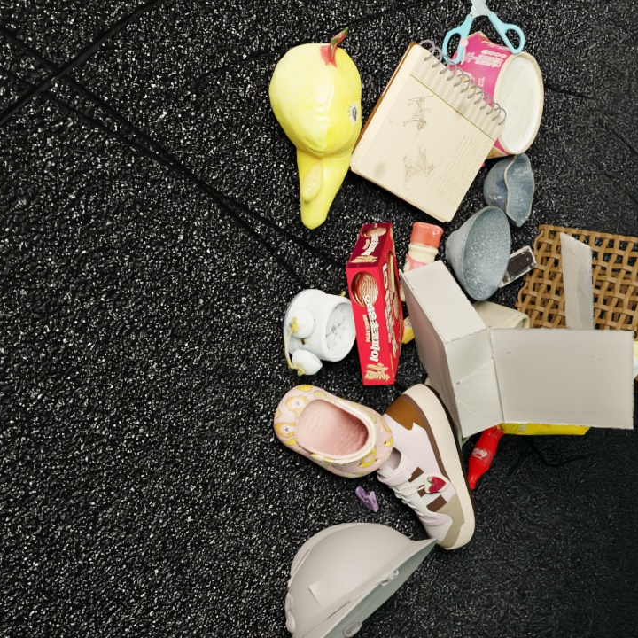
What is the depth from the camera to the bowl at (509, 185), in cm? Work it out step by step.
Edges: (518, 154), (518, 227)
True size parallel to the image plane ≈ 11.0 cm
Size in the image = 227 - 154 = 73 px
Focal length ≈ 810 px
Distance from the camera = focal length * true size / size in the image = 810 * 11.0 / 73 = 122.1 cm
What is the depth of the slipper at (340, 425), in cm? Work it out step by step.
Edges: (275, 409), (390, 455)
True size parallel to the image plane ≈ 15.0 cm
Size in the image = sqrt((390 - 275)^2 + (455 - 409)^2) = 124 px
Distance from the camera = focal length * true size / size in the image = 810 * 15.0 / 124 = 98.0 cm
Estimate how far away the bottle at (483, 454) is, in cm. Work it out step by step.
Edges: (498, 426), (469, 488)
True size parallel to the image plane ≈ 11.6 cm
Size in the image = sqrt((498 - 469)^2 + (488 - 426)^2) = 68 px
Distance from the camera = focal length * true size / size in the image = 810 * 11.6 / 68 = 138.2 cm
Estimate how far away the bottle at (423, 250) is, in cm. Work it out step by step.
Edges: (419, 221), (407, 272)
True size parallel to the image plane ≈ 7.0 cm
Size in the image = sqrt((419 - 407)^2 + (272 - 221)^2) = 52 px
Distance from the camera = focal length * true size / size in the image = 810 * 7.0 / 52 = 109.0 cm
